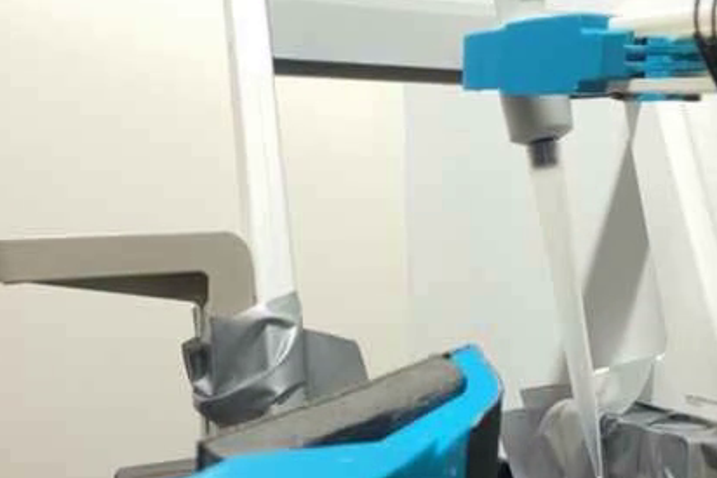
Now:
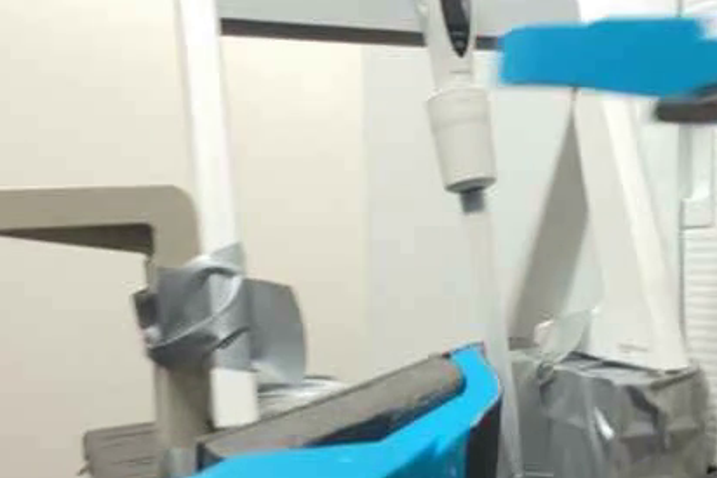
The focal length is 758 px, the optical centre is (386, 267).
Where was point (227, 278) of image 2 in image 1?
[283, 330]
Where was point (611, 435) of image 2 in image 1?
out of view
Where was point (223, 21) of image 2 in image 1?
[278, 61]
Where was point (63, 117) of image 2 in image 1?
[101, 152]
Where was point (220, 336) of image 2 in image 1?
[275, 391]
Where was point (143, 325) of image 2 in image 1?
[194, 377]
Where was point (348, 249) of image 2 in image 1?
[383, 284]
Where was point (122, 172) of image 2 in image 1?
[158, 207]
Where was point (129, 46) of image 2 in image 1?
[167, 81]
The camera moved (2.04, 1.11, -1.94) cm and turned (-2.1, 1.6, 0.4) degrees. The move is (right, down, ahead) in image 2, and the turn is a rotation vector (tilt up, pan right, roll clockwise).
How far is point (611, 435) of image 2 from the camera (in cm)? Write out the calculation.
In image 1: out of view, so can't triangulate
Depth by eye: about 46.3 cm
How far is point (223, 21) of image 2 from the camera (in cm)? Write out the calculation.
In image 1: (278, 61)
Lens distortion: small
Without the rotation = (278, 61) rotated by (2.1, -1.6, -0.4) degrees = (253, 31)
Parallax in x = 253 - 223 = 30 px
Pixels from centre = 253 - 386 = -133 px
Depth = (focal length * move right - pixels from centre * move ahead) / parallax = (758 * 2.04 - (-133) * (-1.94)) / 30 = (1546.32 - 258.02) / 30 = 1288.3 / 30 = 42.9 cm
